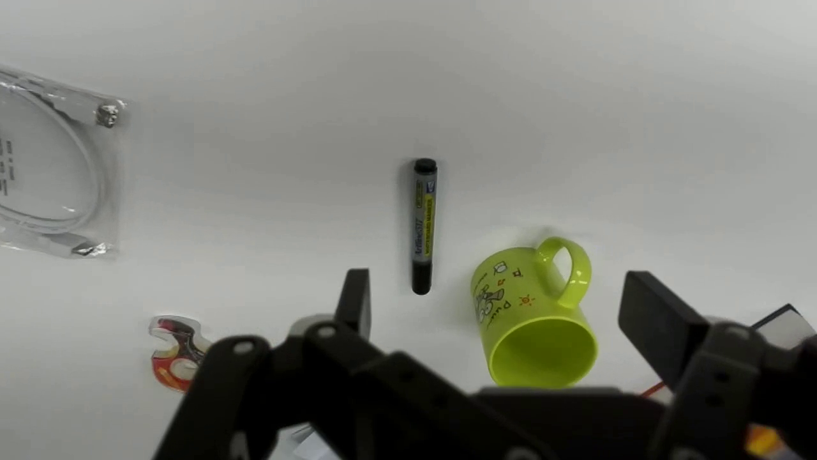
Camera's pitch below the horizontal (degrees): 59
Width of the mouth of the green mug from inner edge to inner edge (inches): 3.1
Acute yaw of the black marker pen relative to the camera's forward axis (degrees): 4
